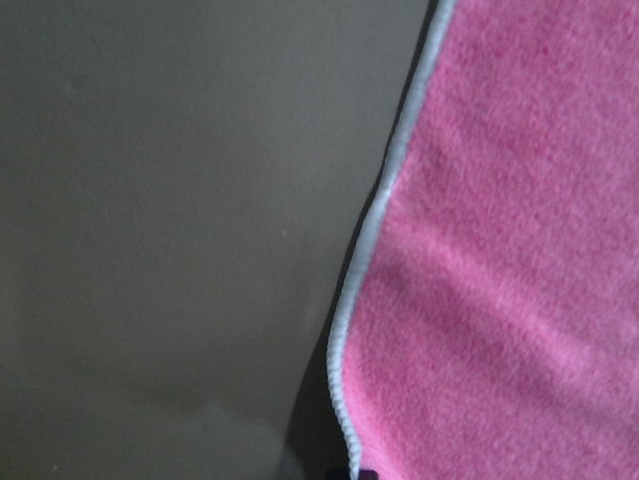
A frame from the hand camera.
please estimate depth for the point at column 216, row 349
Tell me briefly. Roughly 17.2 cm from the viewpoint.
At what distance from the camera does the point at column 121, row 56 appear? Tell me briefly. That's 16.5 cm.
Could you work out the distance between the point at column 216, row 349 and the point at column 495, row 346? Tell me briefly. Somewhere around 10.2 cm.
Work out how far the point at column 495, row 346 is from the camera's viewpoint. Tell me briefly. 17.9 cm from the camera.
